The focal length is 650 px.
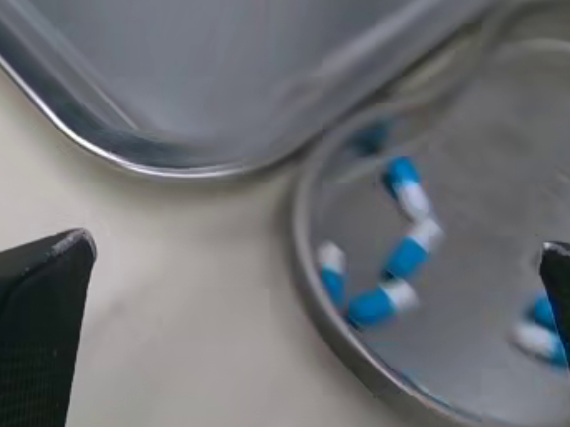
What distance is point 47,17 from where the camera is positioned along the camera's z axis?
0.714 feet

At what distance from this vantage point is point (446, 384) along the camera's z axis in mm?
174

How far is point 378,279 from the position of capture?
0.188 meters

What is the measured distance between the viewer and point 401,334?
180mm

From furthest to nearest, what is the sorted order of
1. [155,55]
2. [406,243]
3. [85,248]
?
[155,55] > [406,243] > [85,248]

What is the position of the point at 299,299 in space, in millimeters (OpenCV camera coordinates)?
(4, 24, 183)

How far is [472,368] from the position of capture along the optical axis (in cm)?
17.8

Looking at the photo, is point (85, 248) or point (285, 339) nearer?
point (85, 248)

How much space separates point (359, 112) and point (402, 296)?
55 millimetres

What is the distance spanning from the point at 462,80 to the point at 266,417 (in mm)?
120

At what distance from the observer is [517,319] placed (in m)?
0.190

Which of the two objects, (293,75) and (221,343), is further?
(293,75)

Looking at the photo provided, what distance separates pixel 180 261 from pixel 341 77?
7.4cm

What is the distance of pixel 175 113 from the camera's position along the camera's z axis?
0.676 feet

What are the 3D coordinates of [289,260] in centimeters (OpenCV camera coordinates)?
(0.1, 1.3, 18.8)

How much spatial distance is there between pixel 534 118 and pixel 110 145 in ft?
0.476

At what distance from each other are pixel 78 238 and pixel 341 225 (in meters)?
0.107

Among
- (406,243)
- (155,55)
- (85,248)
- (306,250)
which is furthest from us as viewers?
(155,55)

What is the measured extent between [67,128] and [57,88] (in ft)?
0.055

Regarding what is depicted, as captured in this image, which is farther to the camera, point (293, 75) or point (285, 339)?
point (293, 75)

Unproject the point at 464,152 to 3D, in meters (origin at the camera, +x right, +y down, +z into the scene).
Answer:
(0.059, -0.020, 0.215)

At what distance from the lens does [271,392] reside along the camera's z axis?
0.555 feet

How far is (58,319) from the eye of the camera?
84 mm
